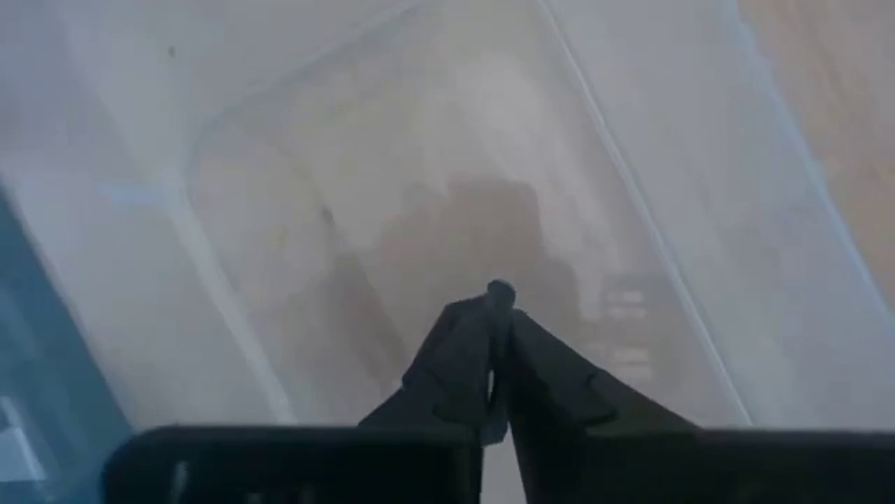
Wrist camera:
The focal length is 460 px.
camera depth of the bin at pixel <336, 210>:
126 mm
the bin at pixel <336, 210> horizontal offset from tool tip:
Left: 42 mm
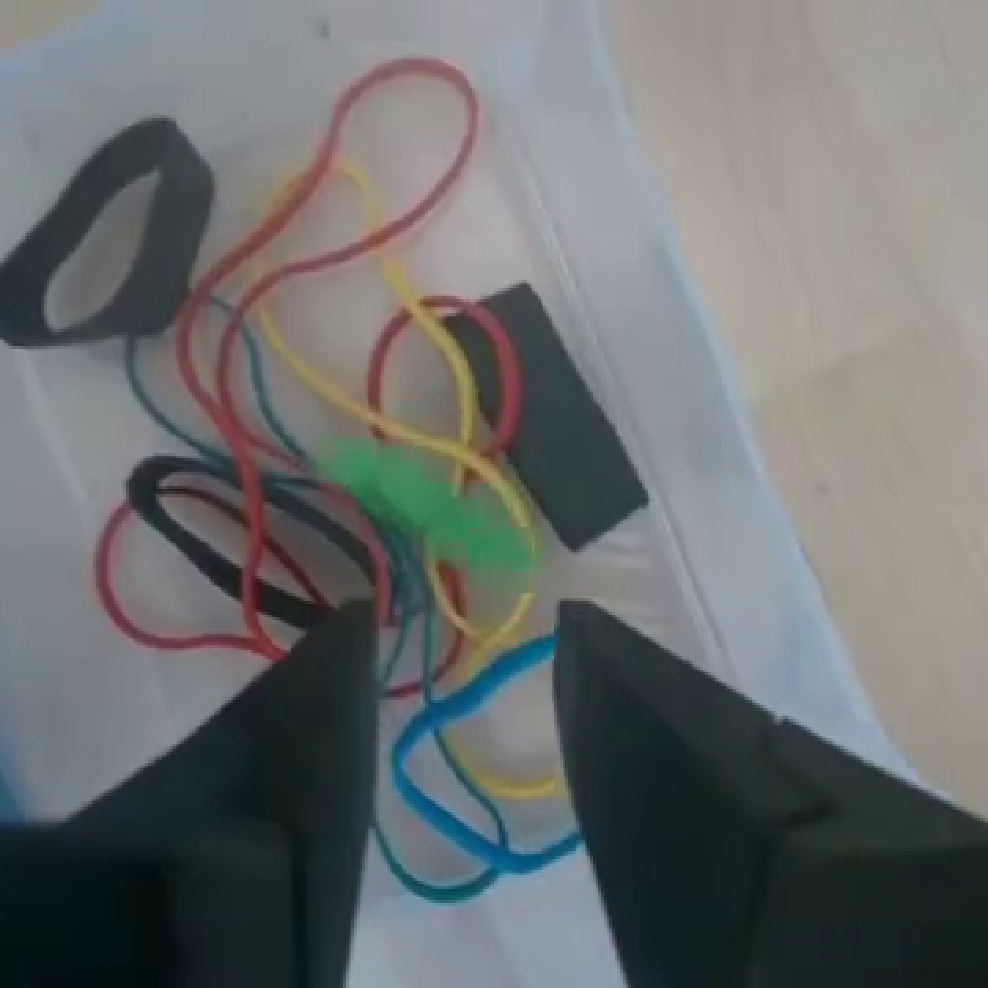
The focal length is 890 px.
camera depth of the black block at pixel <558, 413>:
187 mm
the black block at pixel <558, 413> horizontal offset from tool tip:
Right: 27 mm
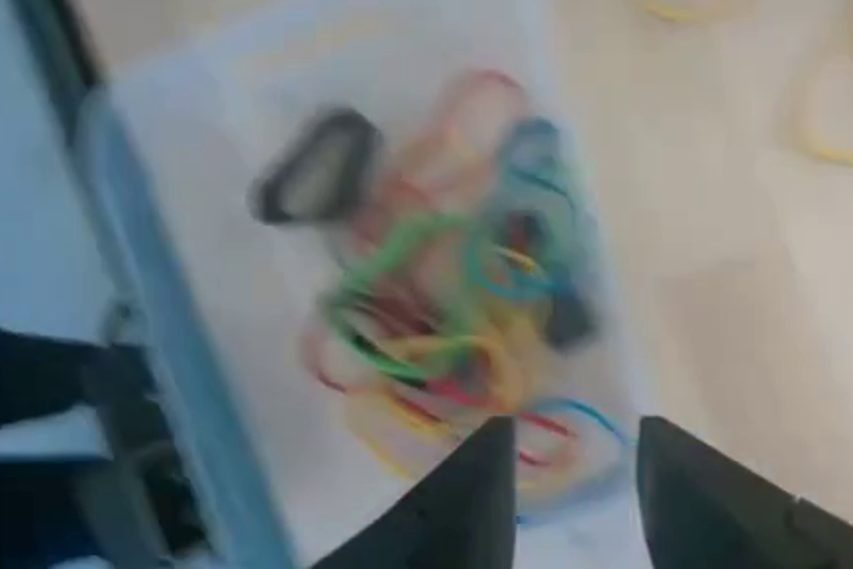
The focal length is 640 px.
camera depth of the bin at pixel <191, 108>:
263 mm
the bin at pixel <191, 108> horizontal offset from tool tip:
Left: 141 mm
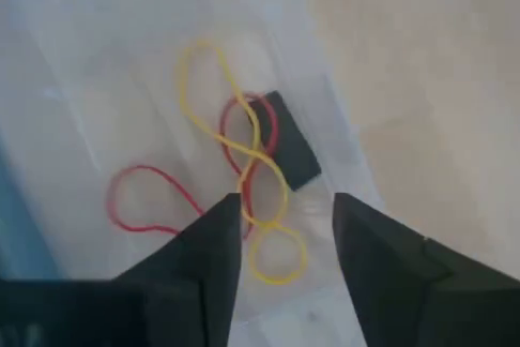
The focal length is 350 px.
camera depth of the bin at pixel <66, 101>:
196 mm
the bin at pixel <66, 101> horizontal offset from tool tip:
Left: 114 mm
